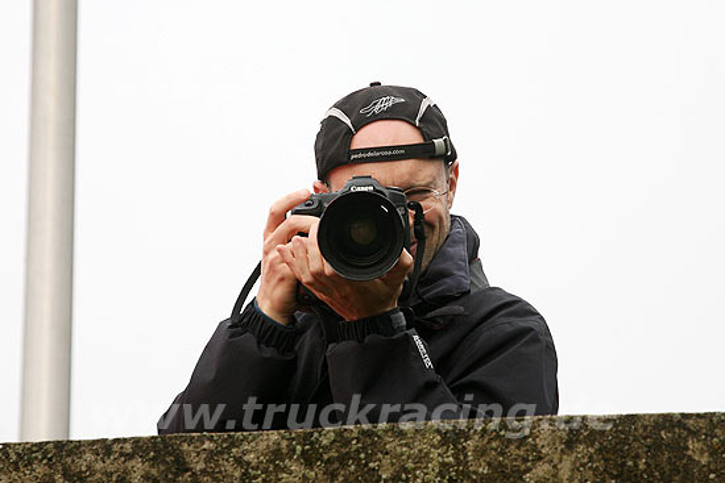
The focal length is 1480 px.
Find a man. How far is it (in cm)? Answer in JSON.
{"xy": [368, 316], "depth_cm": 181.4}
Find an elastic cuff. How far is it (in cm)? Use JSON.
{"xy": [372, 327], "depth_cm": 180.3}
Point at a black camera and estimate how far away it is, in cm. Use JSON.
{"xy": [360, 227], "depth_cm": 180.0}
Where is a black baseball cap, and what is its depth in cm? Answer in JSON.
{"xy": [378, 111], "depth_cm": 198.4}
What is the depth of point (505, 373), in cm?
182.3
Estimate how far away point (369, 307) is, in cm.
180.8
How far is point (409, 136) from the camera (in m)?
1.965
